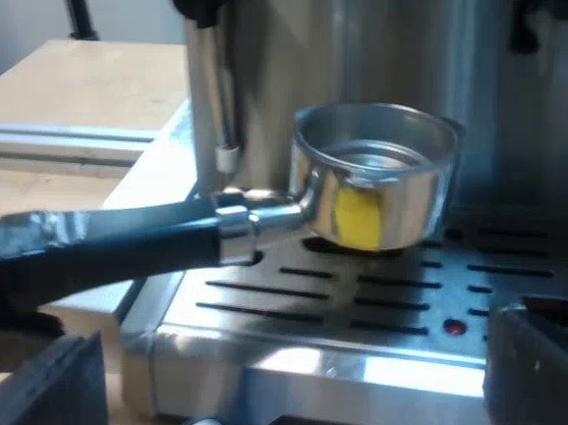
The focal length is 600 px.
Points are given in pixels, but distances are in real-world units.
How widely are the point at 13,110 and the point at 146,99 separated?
135 mm

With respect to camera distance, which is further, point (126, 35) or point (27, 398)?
point (126, 35)

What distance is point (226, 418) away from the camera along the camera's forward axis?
11.54 inches

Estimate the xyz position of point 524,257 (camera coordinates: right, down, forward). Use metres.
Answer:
(0.126, 0.024, 0.316)

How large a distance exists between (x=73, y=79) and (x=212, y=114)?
386 millimetres

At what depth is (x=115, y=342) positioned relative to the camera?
32.4cm

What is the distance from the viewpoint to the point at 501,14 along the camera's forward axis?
0.290m

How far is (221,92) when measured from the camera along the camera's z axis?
0.336 meters

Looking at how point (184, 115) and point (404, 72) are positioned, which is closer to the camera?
point (404, 72)

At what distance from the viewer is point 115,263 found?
196 millimetres

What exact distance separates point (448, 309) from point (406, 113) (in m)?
0.104

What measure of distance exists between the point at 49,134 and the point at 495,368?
0.487 m

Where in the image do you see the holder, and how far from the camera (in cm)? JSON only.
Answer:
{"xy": [375, 178], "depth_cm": 19.4}

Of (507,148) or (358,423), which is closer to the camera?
(358,423)

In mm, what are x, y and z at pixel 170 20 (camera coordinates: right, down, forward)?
(-235, -399, 1264)

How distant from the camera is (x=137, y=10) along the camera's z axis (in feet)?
4.165

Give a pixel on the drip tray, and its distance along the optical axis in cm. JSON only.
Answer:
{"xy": [357, 314], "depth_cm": 29.0}

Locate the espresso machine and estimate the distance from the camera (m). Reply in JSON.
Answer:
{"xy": [335, 40], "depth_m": 0.314}

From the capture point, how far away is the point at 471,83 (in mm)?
312

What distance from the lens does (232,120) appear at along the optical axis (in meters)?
0.347
